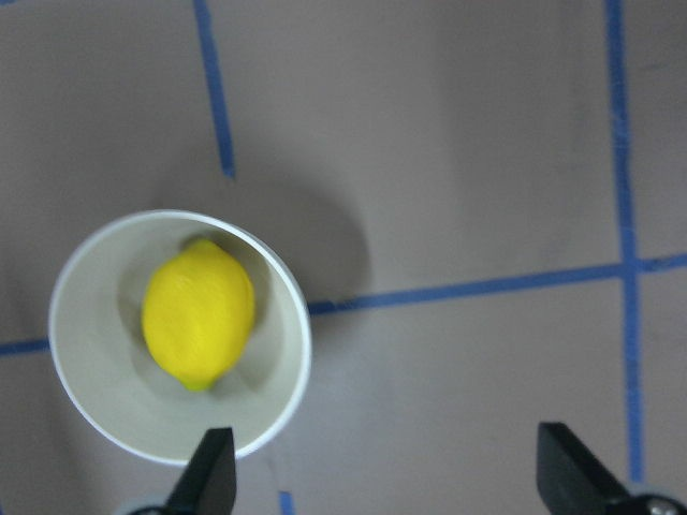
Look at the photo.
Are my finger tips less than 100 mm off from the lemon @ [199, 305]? No.
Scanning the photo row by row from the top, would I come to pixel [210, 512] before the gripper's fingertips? No.
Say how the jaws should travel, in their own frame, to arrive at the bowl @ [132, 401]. 150 mm left / 54 mm down / 157 mm forward.
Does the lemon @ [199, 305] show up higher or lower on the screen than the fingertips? Higher.
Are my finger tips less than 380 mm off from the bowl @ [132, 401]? Yes.
